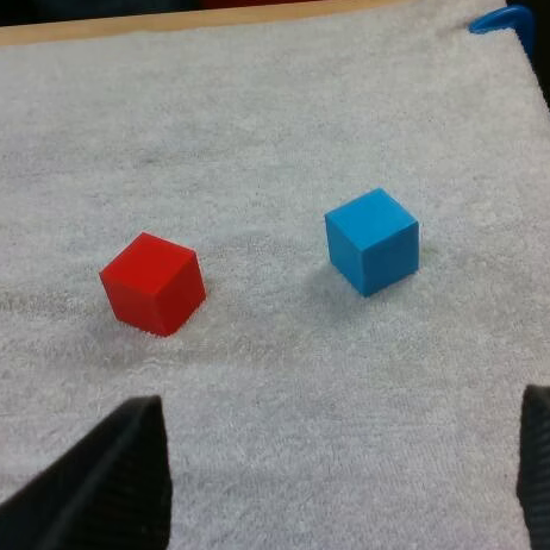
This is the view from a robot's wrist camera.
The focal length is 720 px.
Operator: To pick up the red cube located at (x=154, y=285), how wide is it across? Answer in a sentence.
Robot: A gripper closing on the red cube located at (x=154, y=285) needs an opening of about 6.0 centimeters.
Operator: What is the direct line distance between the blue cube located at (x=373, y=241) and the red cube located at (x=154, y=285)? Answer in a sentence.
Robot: Between the blue cube located at (x=373, y=241) and the red cube located at (x=154, y=285), the distance is 12.2 centimeters.
